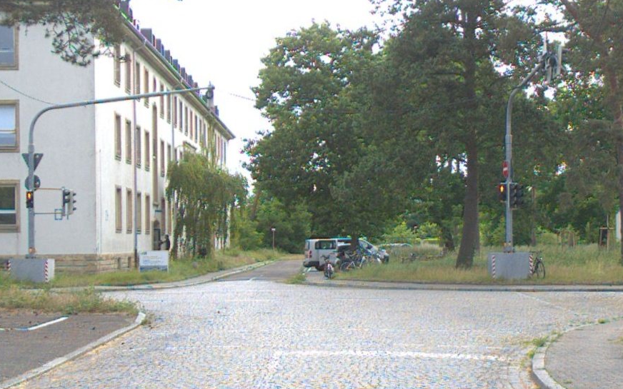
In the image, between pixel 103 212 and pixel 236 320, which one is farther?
pixel 103 212

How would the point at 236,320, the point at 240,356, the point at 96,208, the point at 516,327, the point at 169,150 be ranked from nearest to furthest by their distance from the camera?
the point at 240,356, the point at 516,327, the point at 236,320, the point at 96,208, the point at 169,150

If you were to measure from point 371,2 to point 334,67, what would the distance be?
14.1m

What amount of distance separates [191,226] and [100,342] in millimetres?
53371

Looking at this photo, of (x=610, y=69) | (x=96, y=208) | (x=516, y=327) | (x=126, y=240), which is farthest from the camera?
(x=126, y=240)

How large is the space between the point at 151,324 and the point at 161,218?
49.3 metres

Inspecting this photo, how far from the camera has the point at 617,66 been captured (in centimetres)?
3889

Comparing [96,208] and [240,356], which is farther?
[96,208]

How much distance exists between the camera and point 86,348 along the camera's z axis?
59.8ft

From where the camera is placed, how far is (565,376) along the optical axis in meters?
12.8

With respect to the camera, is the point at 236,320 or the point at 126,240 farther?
the point at 126,240

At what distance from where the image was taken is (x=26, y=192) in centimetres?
5299

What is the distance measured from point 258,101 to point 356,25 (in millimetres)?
13827

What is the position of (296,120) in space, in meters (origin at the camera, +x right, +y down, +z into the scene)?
(-0.76, -3.66, 60.28)

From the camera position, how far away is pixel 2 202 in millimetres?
55969

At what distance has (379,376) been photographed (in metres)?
13.4

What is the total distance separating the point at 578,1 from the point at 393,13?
9837 millimetres

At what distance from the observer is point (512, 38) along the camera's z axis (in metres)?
41.9

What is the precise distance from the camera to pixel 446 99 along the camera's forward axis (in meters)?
47.3

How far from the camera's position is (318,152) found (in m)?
59.1

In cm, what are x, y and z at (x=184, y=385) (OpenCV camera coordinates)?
(-142, 203, 1292)

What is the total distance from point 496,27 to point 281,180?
19425 millimetres

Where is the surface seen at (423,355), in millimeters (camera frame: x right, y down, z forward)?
(1556, 2143, 15930)
